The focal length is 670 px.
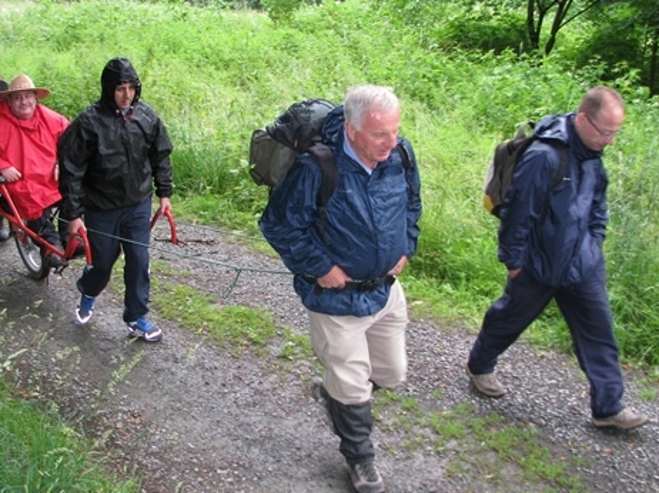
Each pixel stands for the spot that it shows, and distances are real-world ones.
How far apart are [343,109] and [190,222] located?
4.36 meters

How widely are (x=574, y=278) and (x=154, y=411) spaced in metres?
2.57

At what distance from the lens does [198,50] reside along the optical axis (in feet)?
41.3

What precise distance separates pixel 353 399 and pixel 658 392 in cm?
239

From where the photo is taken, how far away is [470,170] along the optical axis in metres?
7.23

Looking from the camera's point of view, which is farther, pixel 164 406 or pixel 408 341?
pixel 408 341

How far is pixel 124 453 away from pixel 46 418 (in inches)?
18.7

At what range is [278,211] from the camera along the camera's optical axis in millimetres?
3217

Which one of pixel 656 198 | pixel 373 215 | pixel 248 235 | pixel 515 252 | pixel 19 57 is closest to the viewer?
pixel 373 215

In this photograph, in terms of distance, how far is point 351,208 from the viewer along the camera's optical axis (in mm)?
3160

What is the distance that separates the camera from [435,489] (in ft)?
11.8

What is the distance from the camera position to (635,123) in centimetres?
788

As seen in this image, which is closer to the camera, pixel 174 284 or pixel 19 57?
pixel 174 284

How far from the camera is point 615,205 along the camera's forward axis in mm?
5701

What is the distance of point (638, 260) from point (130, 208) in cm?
390

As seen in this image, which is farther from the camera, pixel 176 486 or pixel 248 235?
pixel 248 235

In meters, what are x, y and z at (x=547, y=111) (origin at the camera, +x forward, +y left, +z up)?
(8.40, -2.72, 1.69)

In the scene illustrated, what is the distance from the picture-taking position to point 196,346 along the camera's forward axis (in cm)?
481

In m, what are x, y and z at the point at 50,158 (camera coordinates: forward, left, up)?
(5.35, 2.25, 0.71)

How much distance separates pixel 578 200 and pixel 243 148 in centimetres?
508

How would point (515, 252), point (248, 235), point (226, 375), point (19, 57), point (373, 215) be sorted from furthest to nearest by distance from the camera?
point (19, 57) → point (248, 235) → point (226, 375) → point (515, 252) → point (373, 215)

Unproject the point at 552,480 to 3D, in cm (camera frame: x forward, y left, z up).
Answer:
(371, -121, -127)

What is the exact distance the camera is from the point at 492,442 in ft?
13.1
